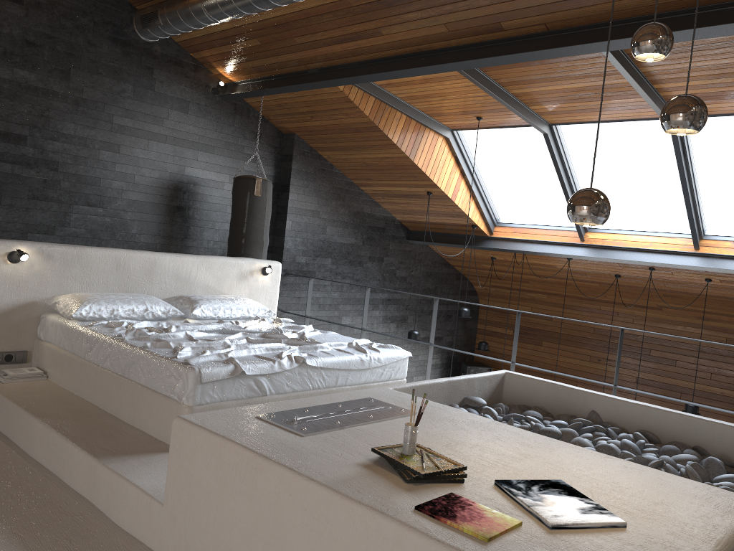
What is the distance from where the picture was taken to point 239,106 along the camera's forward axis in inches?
291

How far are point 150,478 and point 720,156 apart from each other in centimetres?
595

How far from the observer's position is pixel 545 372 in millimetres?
10439

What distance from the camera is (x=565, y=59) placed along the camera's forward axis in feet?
17.2

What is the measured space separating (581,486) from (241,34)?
5.27 metres

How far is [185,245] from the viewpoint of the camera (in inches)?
277

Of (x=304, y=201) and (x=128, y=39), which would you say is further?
(x=304, y=201)

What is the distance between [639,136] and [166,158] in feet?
16.2

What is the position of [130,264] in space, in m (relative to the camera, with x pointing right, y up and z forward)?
(-1.85, 0.08, 4.98)

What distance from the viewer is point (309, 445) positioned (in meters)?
2.34

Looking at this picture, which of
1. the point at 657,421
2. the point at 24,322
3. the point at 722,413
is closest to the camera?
the point at 657,421

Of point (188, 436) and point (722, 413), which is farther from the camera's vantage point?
point (722, 413)

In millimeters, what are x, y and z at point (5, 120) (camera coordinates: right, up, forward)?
(-3148, 1333, 5533)

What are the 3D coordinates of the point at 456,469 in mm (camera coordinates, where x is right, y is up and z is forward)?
(301, -659, 2147)

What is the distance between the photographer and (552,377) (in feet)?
34.0

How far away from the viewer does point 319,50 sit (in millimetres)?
5856

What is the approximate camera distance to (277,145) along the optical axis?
7.87 metres

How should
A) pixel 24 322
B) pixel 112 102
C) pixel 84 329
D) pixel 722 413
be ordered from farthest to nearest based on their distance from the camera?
pixel 722 413 → pixel 112 102 → pixel 24 322 → pixel 84 329

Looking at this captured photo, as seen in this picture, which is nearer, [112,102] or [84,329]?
[84,329]

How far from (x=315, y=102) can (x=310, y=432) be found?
501cm

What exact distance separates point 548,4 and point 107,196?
4.42 m

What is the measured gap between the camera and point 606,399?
3907 millimetres

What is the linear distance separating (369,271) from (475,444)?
652 centimetres
